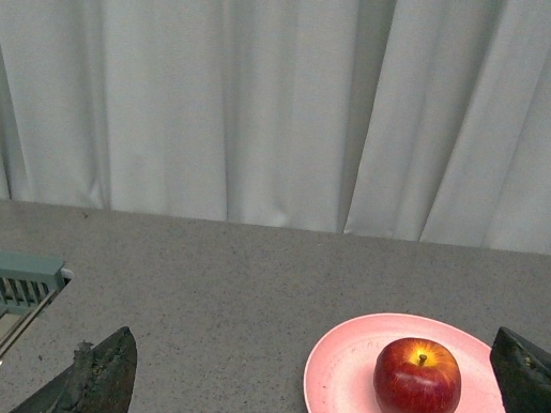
fingertips to the apple under 40 cm? yes
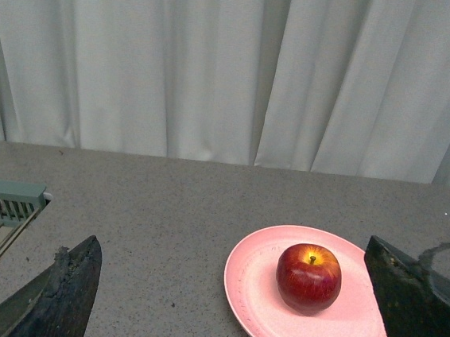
fingertips to the apple under 20 cm? no
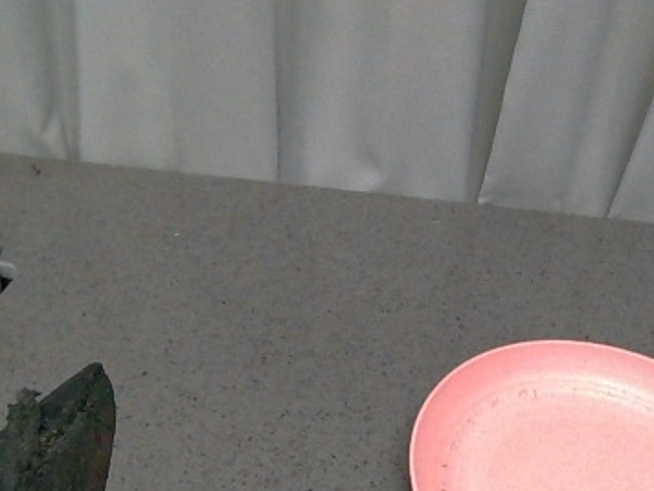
fingertips to the plate at (575, 482) under 50 cm? yes
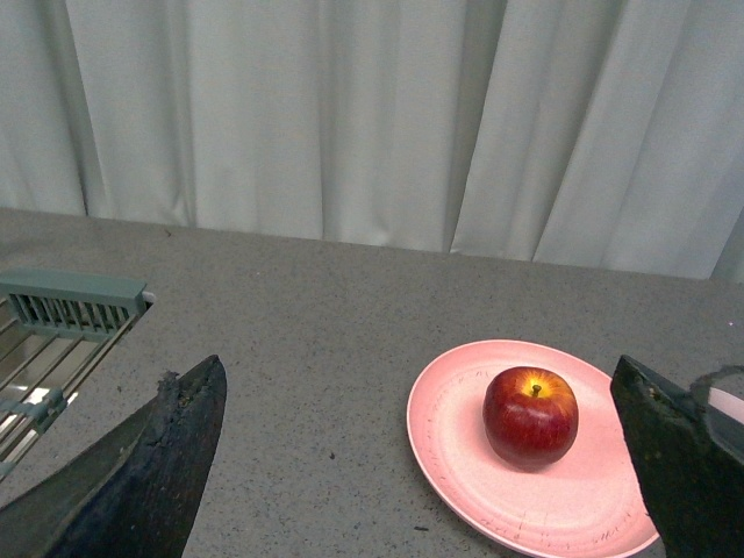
fingertips to the apple under 70 cm? yes
